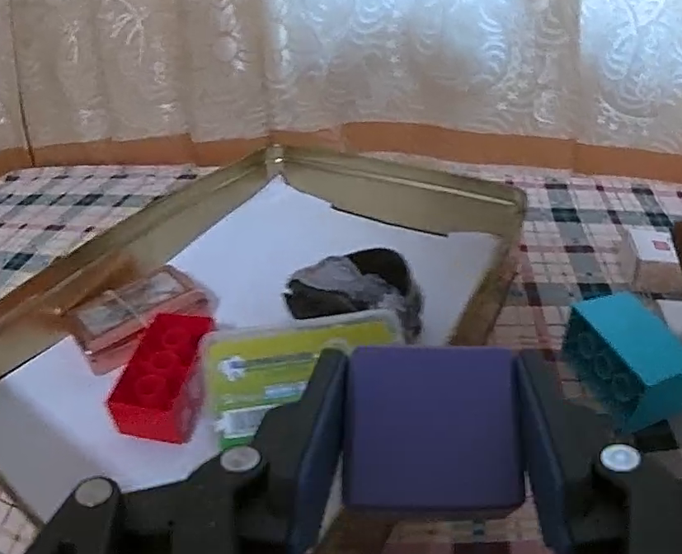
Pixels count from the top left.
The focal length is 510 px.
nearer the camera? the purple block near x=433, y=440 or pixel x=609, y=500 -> It's pixel x=609, y=500.
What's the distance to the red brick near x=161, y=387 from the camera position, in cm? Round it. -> Roughly 20 cm from the viewpoint.
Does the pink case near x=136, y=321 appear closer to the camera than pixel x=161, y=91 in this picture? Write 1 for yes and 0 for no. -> 1
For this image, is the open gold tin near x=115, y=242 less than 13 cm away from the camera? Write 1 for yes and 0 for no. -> 0
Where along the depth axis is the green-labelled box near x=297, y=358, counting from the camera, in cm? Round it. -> Maybe 18 cm.
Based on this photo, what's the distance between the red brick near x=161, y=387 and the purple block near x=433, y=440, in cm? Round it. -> Somewhere around 13 cm.
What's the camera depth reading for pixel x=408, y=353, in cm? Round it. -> That's 11 cm.
